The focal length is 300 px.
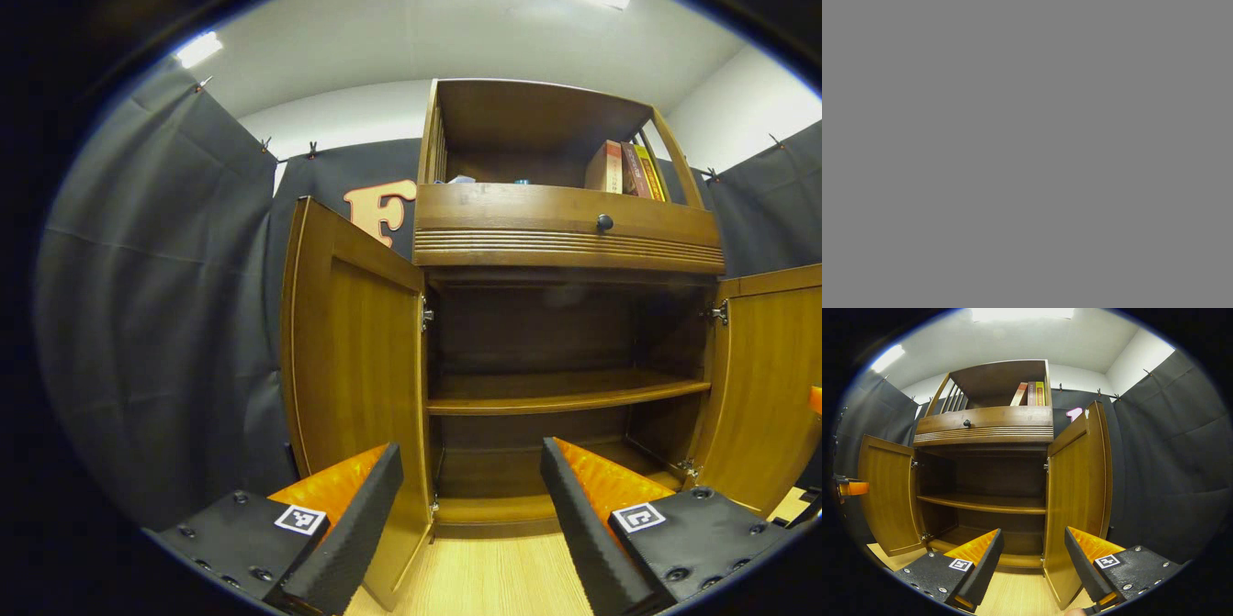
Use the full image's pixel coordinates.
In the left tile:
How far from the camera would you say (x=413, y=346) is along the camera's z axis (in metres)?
0.417

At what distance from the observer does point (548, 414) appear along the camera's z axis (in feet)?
2.322

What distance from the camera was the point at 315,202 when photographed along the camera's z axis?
176 millimetres

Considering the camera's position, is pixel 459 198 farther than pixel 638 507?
Yes

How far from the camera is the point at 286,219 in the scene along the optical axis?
3.419ft

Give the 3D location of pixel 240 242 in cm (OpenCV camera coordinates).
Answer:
(-59.6, -24.7, 86.4)

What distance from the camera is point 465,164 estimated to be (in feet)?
2.617

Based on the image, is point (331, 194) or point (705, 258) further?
point (331, 194)

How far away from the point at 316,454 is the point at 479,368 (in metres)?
0.611

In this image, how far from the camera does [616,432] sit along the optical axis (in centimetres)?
65.8

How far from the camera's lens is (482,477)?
60.1 cm

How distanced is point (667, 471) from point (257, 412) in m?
1.194

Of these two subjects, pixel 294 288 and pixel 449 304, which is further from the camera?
pixel 449 304

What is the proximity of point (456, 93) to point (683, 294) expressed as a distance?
78.3 cm

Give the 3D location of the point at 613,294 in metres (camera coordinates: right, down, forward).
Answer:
(0.547, -0.046, 0.660)

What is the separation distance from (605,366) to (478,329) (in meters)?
0.381

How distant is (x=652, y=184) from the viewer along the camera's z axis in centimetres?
47.2
